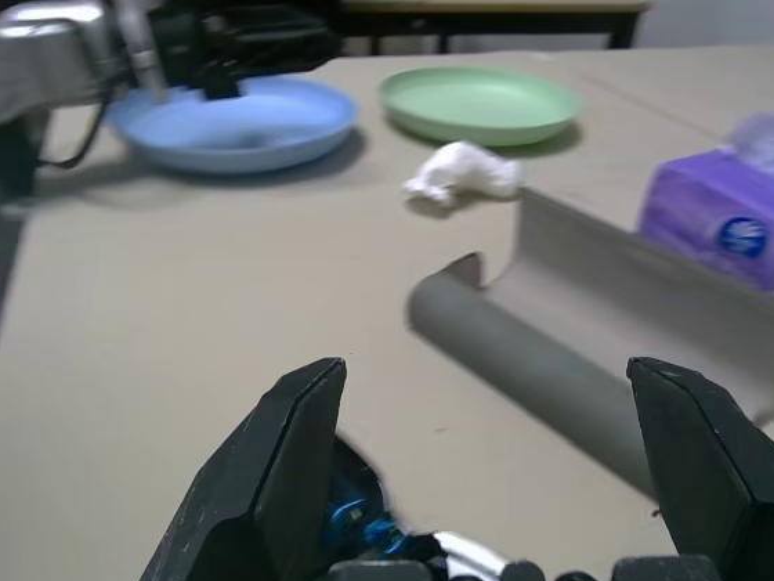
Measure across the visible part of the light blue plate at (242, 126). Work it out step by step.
Actual span: about 17.7 cm
Opposite edges: (124, 138), (355, 115)
Span in the image = sqrt((355 - 124)^2 + (138 - 115)^2) = 232 px
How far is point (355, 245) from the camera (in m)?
0.329
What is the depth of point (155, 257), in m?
0.301
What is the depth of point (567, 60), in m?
0.792
